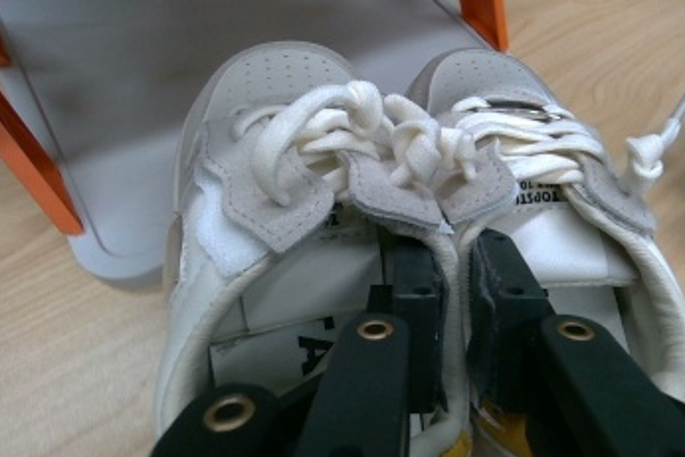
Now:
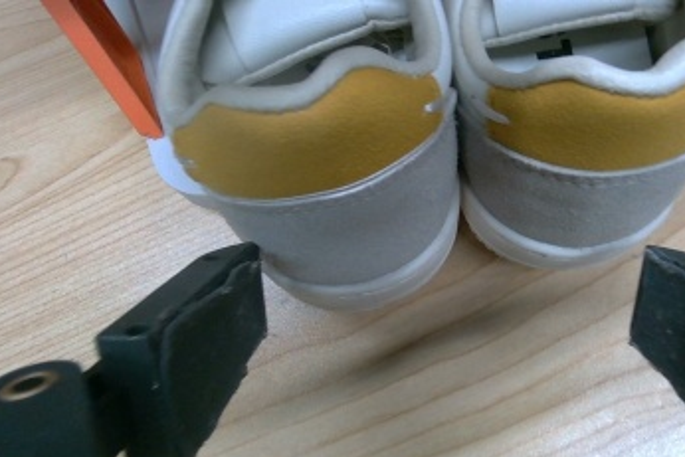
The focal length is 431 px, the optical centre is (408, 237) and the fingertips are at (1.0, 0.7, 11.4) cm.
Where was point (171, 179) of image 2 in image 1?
[92, 267]
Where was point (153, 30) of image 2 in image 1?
[67, 148]
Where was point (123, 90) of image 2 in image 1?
[49, 196]
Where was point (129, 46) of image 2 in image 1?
[49, 160]
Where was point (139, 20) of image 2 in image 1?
[55, 140]
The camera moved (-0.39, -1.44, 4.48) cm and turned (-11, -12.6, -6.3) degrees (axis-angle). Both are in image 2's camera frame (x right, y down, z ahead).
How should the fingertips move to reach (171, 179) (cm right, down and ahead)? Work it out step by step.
In image 1: (92, 267)
Lens distortion: small
With the camera's turn undone = (92, 267) rotated by (11, 12.6, 6.3) degrees = (220, 159)
Shift in x = 220 - 171 = 49 px
Pixels from centre = 220 - 408 = -188 px
Depth = (focal length * move right - pixels from centre * move ahead) / shift = (431 * (-0.39) - (-188) * 4.48) / 49 = (-168.09 - (-842.24)) / 49 = 674.15 / 49 = 13.8 cm
Right of the camera = (x - centre x) * depth / focal length = (171 - 408) * 13.8 / 431 = -7.6 cm
Down from the camera = (y - centre y) * depth / focal length = (179 - 237) * 13.8 / 431 = -1.9 cm
Offset = (right, down, depth) - fingertips = (-7.6, -1.9, 13.8) - (1.0, 0.7, 11.4) = (-8.6, -2.6, 2.4) cm
Between the fingers? no
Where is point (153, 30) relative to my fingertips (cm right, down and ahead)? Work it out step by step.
In image 1: (67, 148)
Lens distortion: small
With the camera's turn undone = (67, 148) rotated by (11, 12.6, 6.3) degrees = (199, 45)
Shift in x = 199 - 153 = 46 px
Pixels from centre = 199 - 408 = -209 px
Depth = (focal length * move right - pixels from centre * move ahead) / shift = (431 * (-0.39) - (-209) * 4.48) / 46 = (-168.09 - (-936.32)) / 46 = 768.23 / 46 = 16.7 cm
Right of the camera = (x - centre x) * depth / focal length = (153 - 408) * 16.7 / 431 = -9.9 cm
Down from the camera = (y - centre y) * depth / focal length = (30 - 237) * 16.7 / 431 = -8.0 cm
Offset = (right, down, depth) - fingertips = (-9.9, -8.0, 16.7) - (1.0, 0.7, 11.4) = (-10.9, -8.7, 5.3) cm
Between the fingers? no
